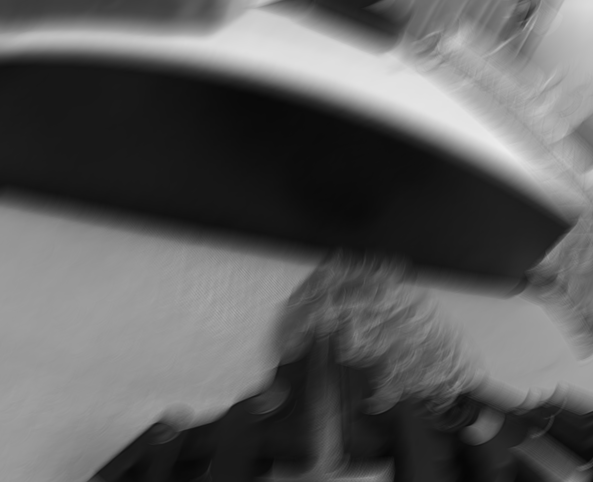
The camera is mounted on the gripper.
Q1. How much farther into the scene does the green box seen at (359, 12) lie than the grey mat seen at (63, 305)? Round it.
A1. 22cm

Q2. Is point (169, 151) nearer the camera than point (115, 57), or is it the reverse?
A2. point (115, 57)

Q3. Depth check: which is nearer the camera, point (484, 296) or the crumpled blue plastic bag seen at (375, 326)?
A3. the crumpled blue plastic bag seen at (375, 326)

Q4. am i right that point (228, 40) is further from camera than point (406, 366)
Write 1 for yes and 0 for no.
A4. 1

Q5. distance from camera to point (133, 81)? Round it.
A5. 11cm

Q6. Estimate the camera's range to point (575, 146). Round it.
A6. 97cm

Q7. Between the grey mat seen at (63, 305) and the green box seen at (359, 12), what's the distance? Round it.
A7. 43cm

